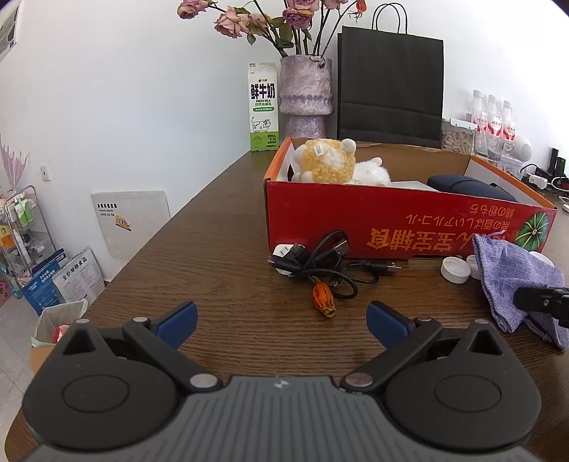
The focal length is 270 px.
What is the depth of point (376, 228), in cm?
21.5
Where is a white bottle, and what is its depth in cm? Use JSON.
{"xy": [479, 116], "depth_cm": 53.3}
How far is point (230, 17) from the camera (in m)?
0.39
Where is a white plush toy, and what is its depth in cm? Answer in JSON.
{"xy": [368, 172], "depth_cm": 29.2}
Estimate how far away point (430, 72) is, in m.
0.46
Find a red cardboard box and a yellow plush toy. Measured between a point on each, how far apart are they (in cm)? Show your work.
Red cardboard box: pixel (390, 223), depth ~ 21.1 cm
Yellow plush toy: pixel (324, 161), depth ~ 23.8 cm
Gap in the image plane ~ 7.8 cm
Depth gap = 23.8 - 21.1 = 2.7 cm
Straight-line distance = sqrt(gap in the image plane**2 + depth gap**2) = sqrt(7.8**2 + 2.7**2) = 8.3 cm
